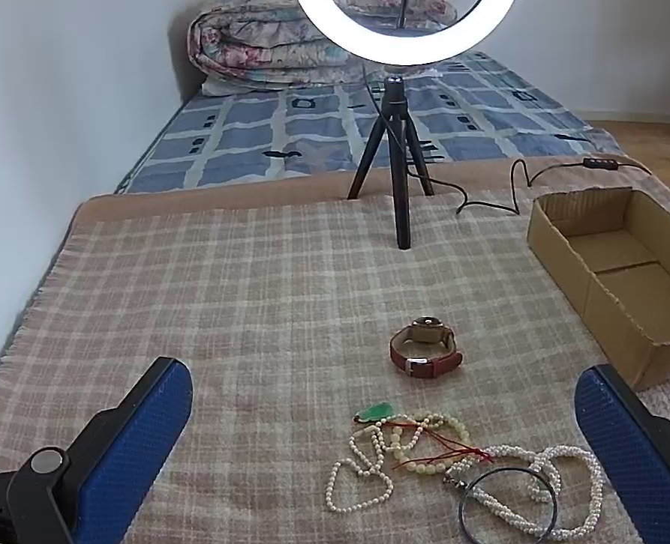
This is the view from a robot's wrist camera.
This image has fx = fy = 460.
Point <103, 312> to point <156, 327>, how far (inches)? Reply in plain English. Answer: Around 3.4 inches.
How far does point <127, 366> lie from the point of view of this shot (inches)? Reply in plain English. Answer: Roughly 16.6 inches.
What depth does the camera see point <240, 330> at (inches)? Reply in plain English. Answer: It's about 18.1 inches away.
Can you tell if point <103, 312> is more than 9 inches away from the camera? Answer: Yes
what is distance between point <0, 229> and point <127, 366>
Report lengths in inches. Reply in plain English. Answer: Close to 10.0 inches.
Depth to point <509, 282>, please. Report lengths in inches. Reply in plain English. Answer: The depth is 19.1 inches.
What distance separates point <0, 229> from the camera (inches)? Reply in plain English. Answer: Roughly 18.2 inches.
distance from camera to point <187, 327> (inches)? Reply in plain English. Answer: It's about 18.2 inches away.
